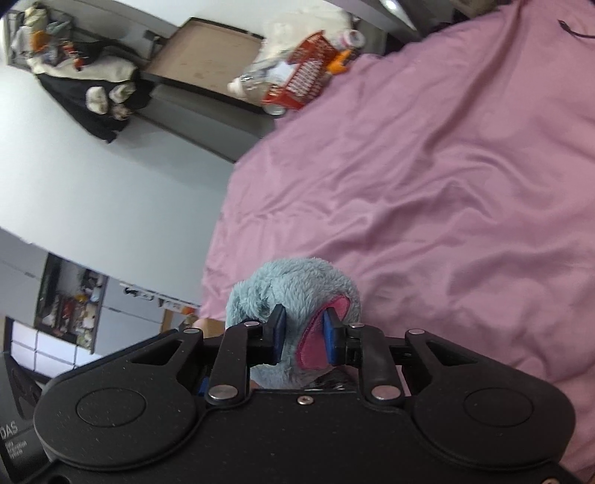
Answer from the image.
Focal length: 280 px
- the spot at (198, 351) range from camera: 3.2 inches
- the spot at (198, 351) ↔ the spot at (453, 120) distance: 10.6 inches
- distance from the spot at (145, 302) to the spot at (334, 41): 99.6 inches
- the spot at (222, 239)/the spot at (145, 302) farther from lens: The spot at (145, 302)
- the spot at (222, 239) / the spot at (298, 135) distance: 11.4 inches
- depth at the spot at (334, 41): 19.1 inches
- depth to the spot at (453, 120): 8.5 inches
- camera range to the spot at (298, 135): 18.9 inches
